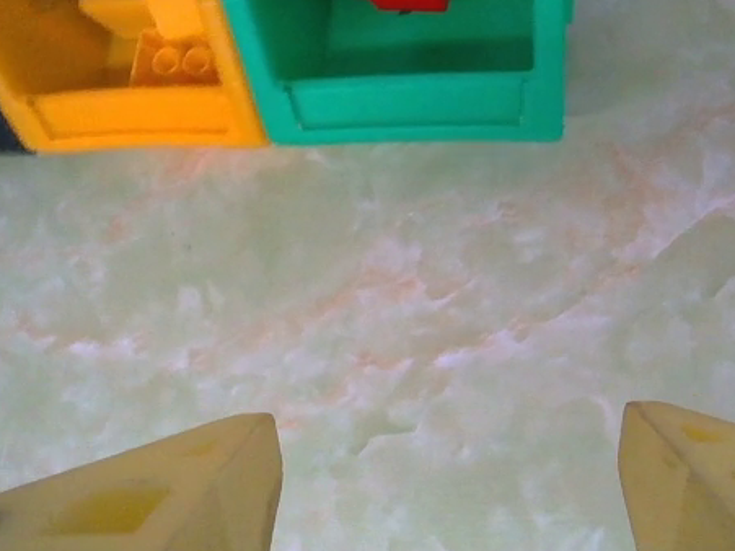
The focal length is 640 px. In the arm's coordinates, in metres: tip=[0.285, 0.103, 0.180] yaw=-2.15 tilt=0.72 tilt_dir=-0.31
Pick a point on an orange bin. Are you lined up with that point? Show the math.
Orange bin: pixel (85, 17)
Where the gripper would land, going straight down: (544, 382)
Gap right in the image ≈ -0.210 m
Gap up in the image ≈ 0.176 m
Image right, in the arm's axes = (cos(yaw), sin(yaw)) = (cos(-2.15), sin(-2.15)) = (-0.547, -0.837)
Image up, in the arm's axes = (-sin(yaw), cos(yaw)) = (0.837, -0.547)
Move = gap right · image right + gap up · image up = -0.210 · (-0.547, -0.837) + 0.176 · (0.837, -0.547) = (0.262, 0.079) m
New position = tip + move = (0.285, 0.103) + (0.262, 0.079) = (0.547, 0.182) m
Distance to move = √(0.262² + 0.079²) = 0.274 m
Lined up (within 0.02 m)? 0.274 ≥ 0.02, so no
